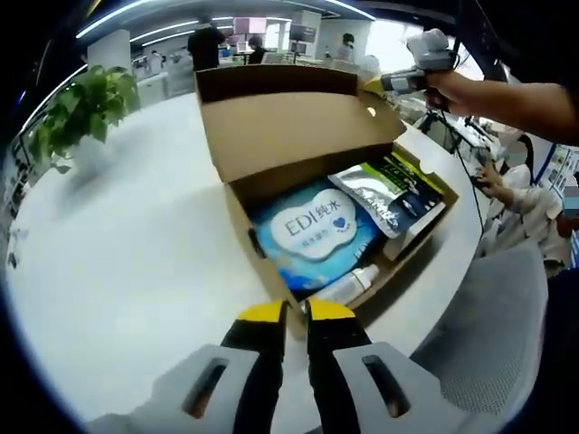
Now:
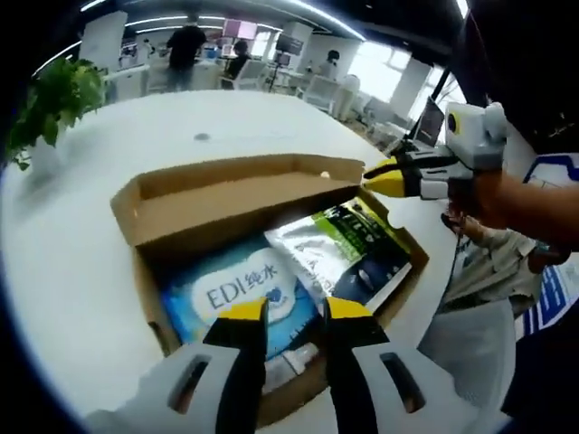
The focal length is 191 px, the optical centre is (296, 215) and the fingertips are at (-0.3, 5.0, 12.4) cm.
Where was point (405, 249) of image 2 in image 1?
[438, 190]
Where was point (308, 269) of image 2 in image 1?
[364, 200]
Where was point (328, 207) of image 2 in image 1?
[372, 159]
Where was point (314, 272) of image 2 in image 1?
[369, 201]
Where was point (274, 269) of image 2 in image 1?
[337, 203]
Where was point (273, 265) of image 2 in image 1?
[336, 200]
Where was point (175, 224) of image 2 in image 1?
[257, 165]
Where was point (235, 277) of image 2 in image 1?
[307, 210]
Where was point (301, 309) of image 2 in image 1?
[362, 234]
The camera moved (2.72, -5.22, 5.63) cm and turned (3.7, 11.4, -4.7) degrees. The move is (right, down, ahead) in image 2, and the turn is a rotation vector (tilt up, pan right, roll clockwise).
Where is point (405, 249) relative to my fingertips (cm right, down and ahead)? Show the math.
Match in image 1: (438, 190)
Lens distortion: too large to triangulate
Depth by eye ≈ 22.7 cm
Right of the camera ≈ 14.8 cm
Down from the camera ≈ 4.6 cm
From the fingertips = (right, down, depth) − fingertips = (14.8, 4.6, 22.7) − (-0.3, 5.0, 12.4) = (15.1, -0.4, 10.3) cm
Between the fingers? no
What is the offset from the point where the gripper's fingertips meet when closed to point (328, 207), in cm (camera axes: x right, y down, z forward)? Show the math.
Match in image 1: (372, 159)
Lens distortion: too large to triangulate
Depth by eye ≈ 25.7 cm
Right of the camera = (x − centre x) × depth ÷ focal length = (328 − 296) × 25.7 ÷ 191 = 4.3 cm
Down from the camera = (y − centre y) × depth ÷ focal length = (207 − 215) × 25.7 ÷ 191 = -1.1 cm
From the fingertips = (right, down, depth) − fingertips = (4.3, -1.1, 25.7) − (-0.3, 5.0, 12.4) = (4.6, -6.1, 13.3) cm
Between the fingers? no
